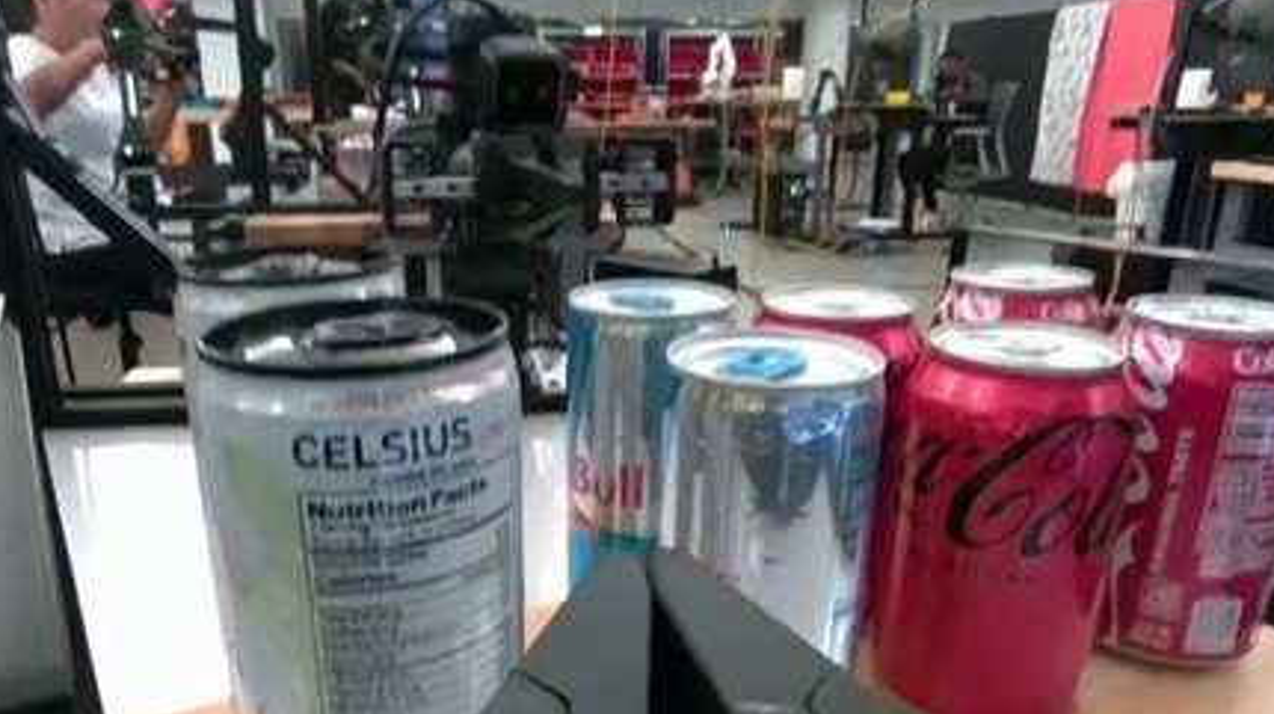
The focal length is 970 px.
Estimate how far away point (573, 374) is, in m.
0.304
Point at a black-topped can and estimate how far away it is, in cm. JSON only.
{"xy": [357, 422], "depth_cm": 14.8}
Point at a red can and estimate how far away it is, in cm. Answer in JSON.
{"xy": [1225, 354], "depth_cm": 30.2}
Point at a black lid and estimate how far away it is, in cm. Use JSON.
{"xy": [336, 339], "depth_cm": 16.5}
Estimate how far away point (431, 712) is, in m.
0.168
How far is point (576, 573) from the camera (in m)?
0.326
